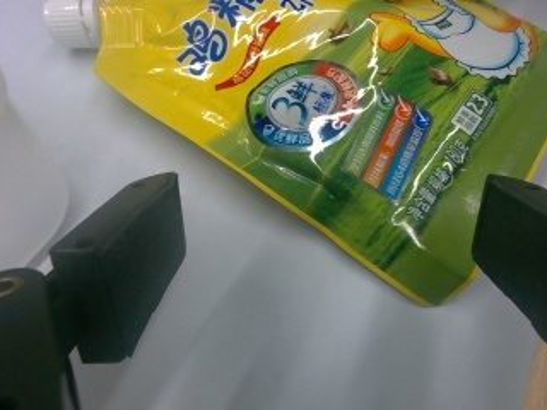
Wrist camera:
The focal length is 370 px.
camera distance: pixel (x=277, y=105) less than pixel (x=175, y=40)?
yes
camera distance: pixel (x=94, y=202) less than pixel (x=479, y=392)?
no
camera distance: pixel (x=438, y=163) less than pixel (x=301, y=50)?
yes
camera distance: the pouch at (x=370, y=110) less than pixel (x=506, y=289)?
no
